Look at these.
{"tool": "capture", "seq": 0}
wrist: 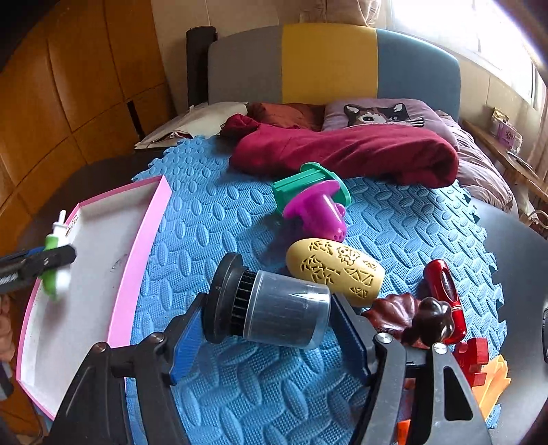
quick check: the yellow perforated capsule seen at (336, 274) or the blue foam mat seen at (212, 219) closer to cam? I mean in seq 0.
yellow perforated capsule

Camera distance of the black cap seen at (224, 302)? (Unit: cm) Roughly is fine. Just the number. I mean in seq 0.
10

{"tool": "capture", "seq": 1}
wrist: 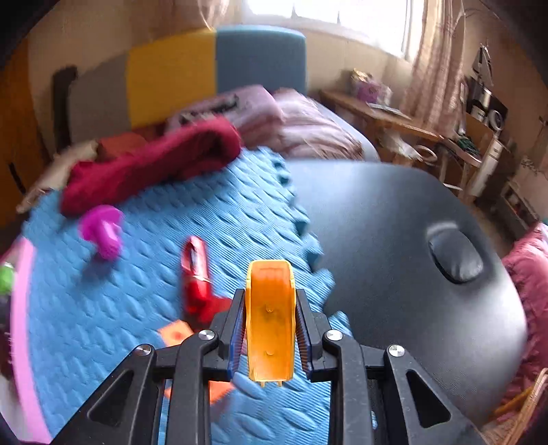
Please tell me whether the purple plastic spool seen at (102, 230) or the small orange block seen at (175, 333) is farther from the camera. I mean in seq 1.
purple plastic spool

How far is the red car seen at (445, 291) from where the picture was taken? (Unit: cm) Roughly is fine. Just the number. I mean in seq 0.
12

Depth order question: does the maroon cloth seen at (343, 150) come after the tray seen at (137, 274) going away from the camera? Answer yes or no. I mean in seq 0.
Yes

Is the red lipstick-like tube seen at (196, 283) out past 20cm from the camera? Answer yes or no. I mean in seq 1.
No

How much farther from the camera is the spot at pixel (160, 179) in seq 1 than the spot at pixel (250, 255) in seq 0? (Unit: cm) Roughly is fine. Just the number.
7

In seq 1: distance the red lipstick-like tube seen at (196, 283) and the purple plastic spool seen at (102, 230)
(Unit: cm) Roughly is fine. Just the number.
13

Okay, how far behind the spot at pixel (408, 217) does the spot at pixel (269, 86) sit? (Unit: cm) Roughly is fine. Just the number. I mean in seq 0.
51

